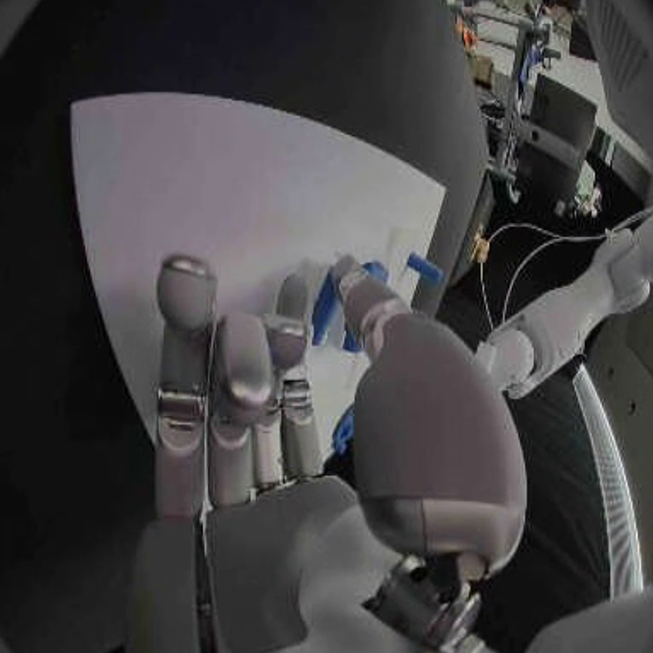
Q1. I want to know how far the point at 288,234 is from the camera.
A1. approx. 130 mm

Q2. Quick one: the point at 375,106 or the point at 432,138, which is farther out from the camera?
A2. the point at 432,138

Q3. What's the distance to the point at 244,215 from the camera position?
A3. approx. 104 mm

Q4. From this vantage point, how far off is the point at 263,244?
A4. approx. 119 mm

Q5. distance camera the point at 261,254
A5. approx. 121 mm

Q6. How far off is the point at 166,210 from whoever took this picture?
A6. approx. 75 mm

